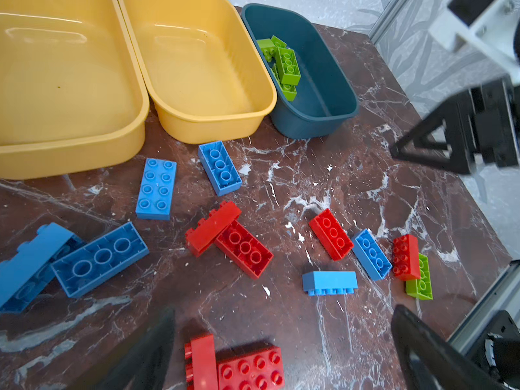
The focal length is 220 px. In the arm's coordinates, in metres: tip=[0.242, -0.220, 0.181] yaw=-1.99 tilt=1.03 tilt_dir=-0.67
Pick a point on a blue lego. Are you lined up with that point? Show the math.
Blue lego: pixel (157, 182)
Where the gripper would land, going straight down: (217, 323)
Offset right in the picture ≈ -0.088 m
Offset up in the picture ≈ 0.132 m
Picture right, in the arm's axes = (cos(yaw), sin(yaw)) = (cos(-1.99), sin(-1.99)) = (-0.407, -0.913)
Picture up, in the arm's axes = (-sin(yaw), cos(yaw)) = (0.913, -0.407)
Move = offset right × picture right + offset up × picture up = -0.088 × (-0.407, -0.913) + 0.132 × (0.913, -0.407) = (0.156, 0.027) m
Target = tip + move = (0.242, -0.220) + (0.156, 0.027) = (0.398, -0.193) m
Distance to move = √(0.156² + 0.027²) = 0.158 m
Lined up (within 0.02 m)? 0.158 ≥ 0.02, so no
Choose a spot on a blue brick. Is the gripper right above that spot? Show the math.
Blue brick: pixel (90, 266)
Where the gripper would land, going straight down: (217, 323)
Offset right in the picture ≈ -0.122 m
Offset up in the picture ≈ 0.044 m
Picture right, in the arm's axes = (cos(yaw), sin(yaw)) = (cos(-1.99), sin(-1.99)) = (-0.407, -0.913)
Picture up, in the arm's axes = (-sin(yaw), cos(yaw)) = (0.913, -0.407)
Move = offset right × picture right + offset up × picture up = -0.122 × (-0.407, -0.913) + 0.044 × (0.913, -0.407) = (0.090, 0.093) m
Target = tip + move = (0.242, -0.220) + (0.090, 0.093) = (0.332, -0.127) m
Distance to move = √(0.090² + 0.093²) = 0.129 m
Lined up (within 0.02 m)? 0.129 ≥ 0.02, so no
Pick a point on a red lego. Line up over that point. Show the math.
Red lego: pixel (330, 233)
Where the gripper would land, going straight down: (217, 323)
Offset right in the picture ≈ 0.138 m
Offset up in the picture ≈ 0.104 m
Picture right, in the arm's axes = (cos(yaw), sin(yaw)) = (cos(-1.99), sin(-1.99)) = (-0.407, -0.913)
Picture up, in the arm's axes = (-sin(yaw), cos(yaw)) = (0.913, -0.407)
Move = offset right × picture right + offset up × picture up = 0.138 × (-0.407, -0.913) + 0.104 × (0.913, -0.407) = (0.039, -0.168) m
Target = tip + move = (0.242, -0.220) + (0.039, -0.168) = (0.281, -0.388) m
Distance to move = √(0.039² + (-0.168)²) = 0.172 m
Lined up to begin with (within 0.02 m)? 0.172 ≥ 0.02, so no
